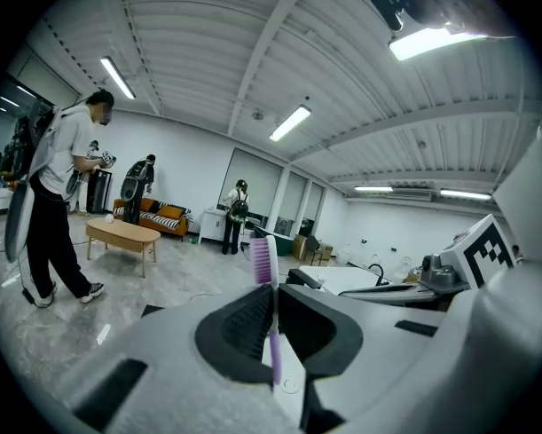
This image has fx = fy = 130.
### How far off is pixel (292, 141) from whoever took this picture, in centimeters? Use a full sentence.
Along the camera's viewing axis, pixel (292, 141) is 296.3 centimeters out.

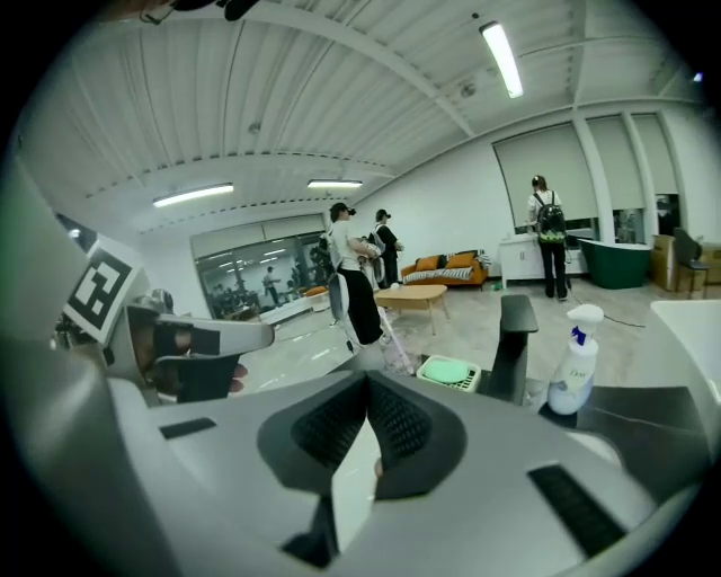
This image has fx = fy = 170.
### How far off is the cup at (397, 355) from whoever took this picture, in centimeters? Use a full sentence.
Along the camera's viewing axis, the cup at (397, 355) is 38.3 centimeters out.

